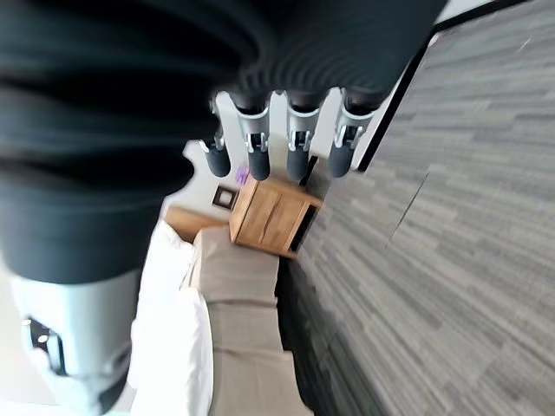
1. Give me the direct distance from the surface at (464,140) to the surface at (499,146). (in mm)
They're about 111 mm apart.
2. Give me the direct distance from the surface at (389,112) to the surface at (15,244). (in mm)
They're about 1352 mm apart.
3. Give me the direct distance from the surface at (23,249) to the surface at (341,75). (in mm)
They're about 92 mm apart.
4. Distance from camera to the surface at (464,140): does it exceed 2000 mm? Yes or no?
No.
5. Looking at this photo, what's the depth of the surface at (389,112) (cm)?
Roughly 118.2 cm.
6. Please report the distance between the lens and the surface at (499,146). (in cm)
73.9 cm from the camera.
